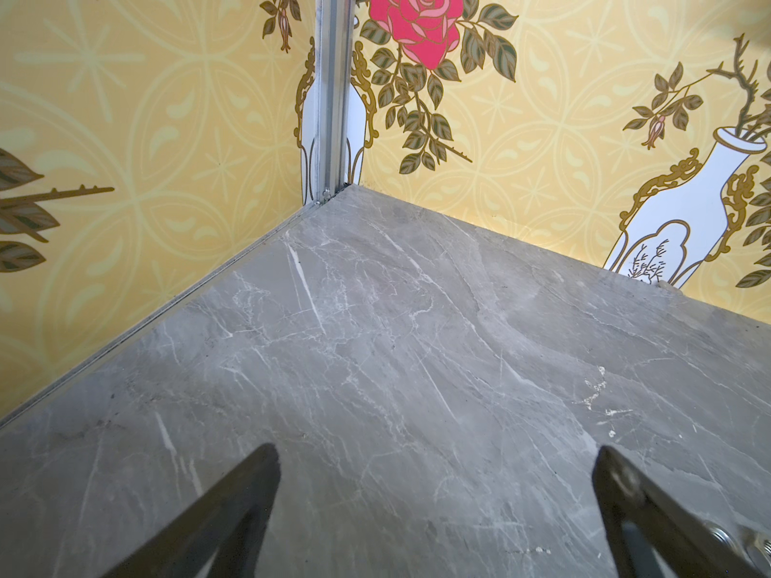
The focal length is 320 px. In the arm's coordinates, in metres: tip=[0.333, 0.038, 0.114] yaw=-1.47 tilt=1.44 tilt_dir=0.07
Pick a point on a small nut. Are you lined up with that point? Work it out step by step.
Small nut: pixel (767, 555)
Spot straight below the gripper: below the picture
Error right in the picture ≈ 0.249 m
Error up in the picture ≈ 0.027 m
Picture right, in the arm's axes = (cos(yaw), sin(yaw)) = (cos(-1.47), sin(-1.47)) = (0.101, -0.995)
Picture up, in the arm's axes = (-sin(yaw), cos(yaw)) = (0.995, 0.101)
Move = error right * picture right + error up * picture up = 0.249 * (0.101, -0.995) + 0.027 * (0.995, 0.101) = (0.052, -0.245) m
Goal = tip + move = (0.333, 0.038) + (0.052, -0.245) = (0.385, -0.207) m
Length of the move = sqrt(0.052^2 + (-0.245)^2) = 0.250 m
Lined up (within 0.02 m)? 0.250 >= 0.02, so no
